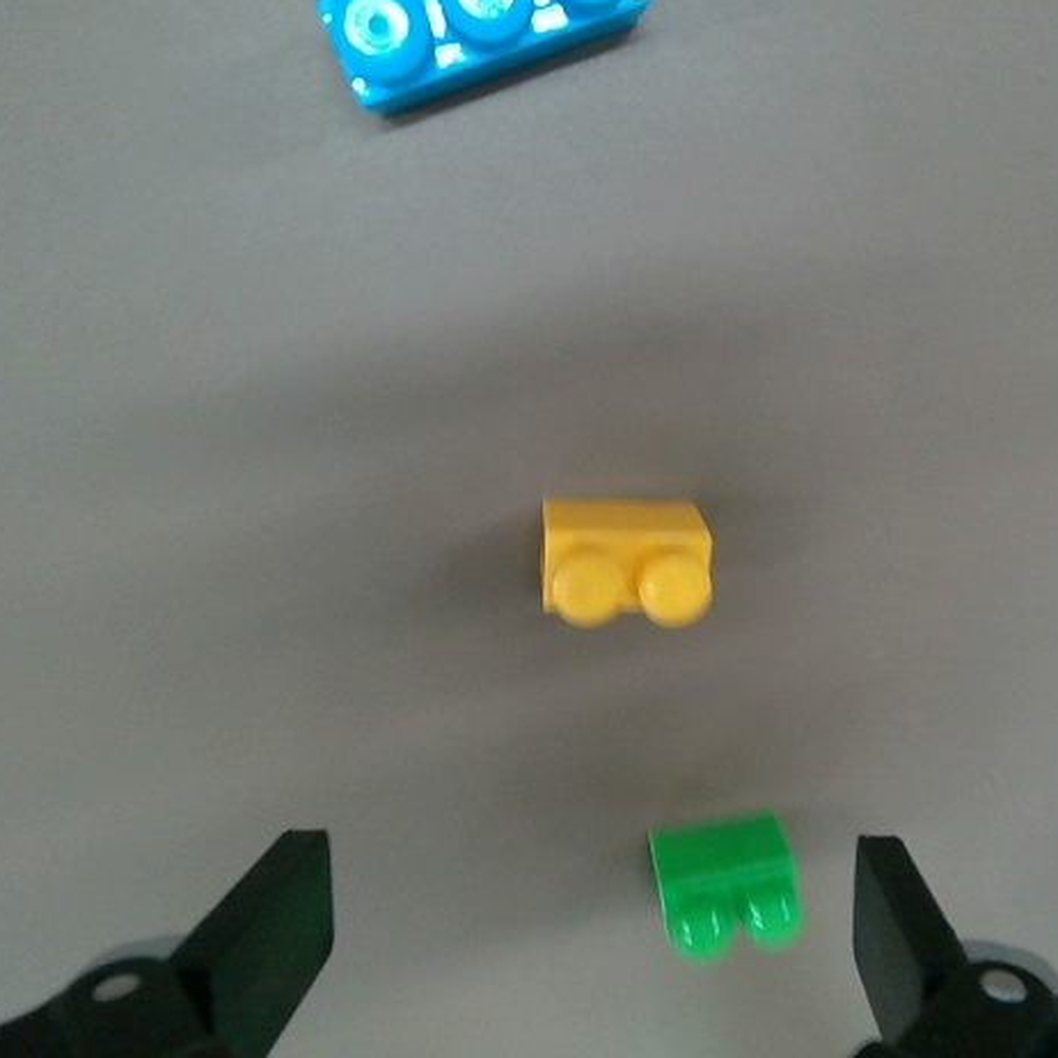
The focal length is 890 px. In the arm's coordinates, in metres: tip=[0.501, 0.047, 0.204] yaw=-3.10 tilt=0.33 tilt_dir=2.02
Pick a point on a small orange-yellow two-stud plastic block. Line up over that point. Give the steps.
Small orange-yellow two-stud plastic block: at (617, 555)
Going straight down, the gripper lands at: (554, 482)
Error right in the picture ≈ 0.019 m
Error up in the picture ≈ -0.016 m
Picture right, in the arm's axes = (cos(yaw), sin(yaw)) = (cos(-3.10), sin(-3.10)) = (-0.999, -0.042)
Picture up, in the arm's axes = (-sin(yaw), cos(yaw)) = (0.042, -0.999)
Move = error right × picture right + error up × picture up = 0.019 × (-0.999, -0.042) + (-0.016) × (0.042, -0.999) = (-0.020, 0.015) m
New position = tip + move = (0.501, 0.047) + (-0.020, 0.015) = (0.481, 0.062) m
Distance to move = √((-0.020)² + 0.015²) = 0.025 m
Lined up already (within 0.02 m)? 0.025 ≥ 0.02, so no
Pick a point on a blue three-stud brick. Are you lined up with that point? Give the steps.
Blue three-stud brick: at (424, 28)
Going straight down, the gripper lands at: (554, 482)
Error right in the picture ≈ -0.029 m
Error up in the picture ≈ 0.155 m
Picture right, in the arm's axes = (cos(yaw), sin(yaw)) = (cos(-3.10), sin(-3.10)) = (-0.999, -0.042)
Picture up, in the arm's axes = (-sin(yaw), cos(yaw)) = (0.042, -0.999)
Move = error right × picture right + error up × picture up = -0.029 × (-0.999, -0.042) + 0.155 × (0.042, -0.999) = (0.035, -0.154) m
New position = tip + move = (0.501, 0.047) + (0.035, -0.154) = (0.536, -0.107) m
Distance to move = √(0.035² + (-0.154)²) = 0.158 m
Lined up (within 0.02 m)? 0.158 ≥ 0.02, so no
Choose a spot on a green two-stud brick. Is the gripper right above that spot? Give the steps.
Green two-stud brick: at (724, 873)
Going straight down, the gripper lands at: (554, 482)
Error right in the picture ≈ 0.063 m
Error up in the picture ≈ -0.180 m
Picture right, in the arm's axes = (cos(yaw), sin(yaw)) = (cos(-3.10), sin(-3.10)) = (-0.999, -0.042)
Picture up, in the arm's axes = (-sin(yaw), cos(yaw)) = (0.042, -0.999)
Move = error right × picture right + error up × picture up = 0.063 × (-0.999, -0.042) + (-0.180) × (0.042, -0.999) = (-0.070, 0.177) m
New position = tip + move = (0.501, 0.047) + (-0.070, 0.177) = (0.431, 0.224) m
Distance to move = √((-0.070)² + 0.177²) = 0.190 m
Lined up (within 0.02 m)? 0.190 ≥ 0.02, so no
